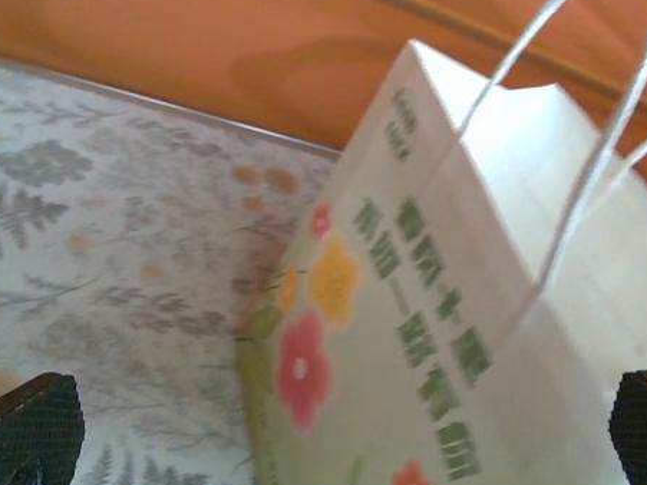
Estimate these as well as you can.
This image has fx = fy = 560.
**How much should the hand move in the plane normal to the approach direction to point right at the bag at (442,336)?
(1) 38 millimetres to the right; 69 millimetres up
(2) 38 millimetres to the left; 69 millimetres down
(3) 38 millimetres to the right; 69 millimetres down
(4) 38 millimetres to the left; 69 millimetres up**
(3) 38 millimetres to the right; 69 millimetres down

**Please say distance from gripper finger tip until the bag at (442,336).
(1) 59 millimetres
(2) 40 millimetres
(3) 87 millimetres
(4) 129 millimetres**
(4) 129 millimetres

